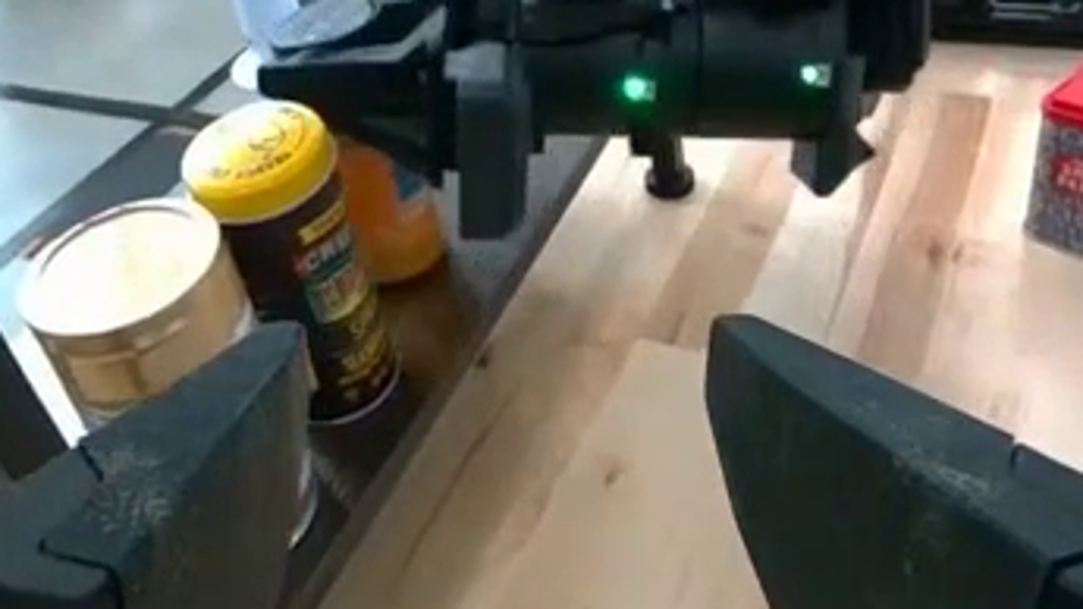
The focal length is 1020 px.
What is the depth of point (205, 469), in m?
0.073
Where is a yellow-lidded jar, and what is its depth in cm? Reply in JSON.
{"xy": [262, 180], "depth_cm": 31.4}
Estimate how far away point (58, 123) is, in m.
2.764
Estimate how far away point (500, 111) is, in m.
0.301
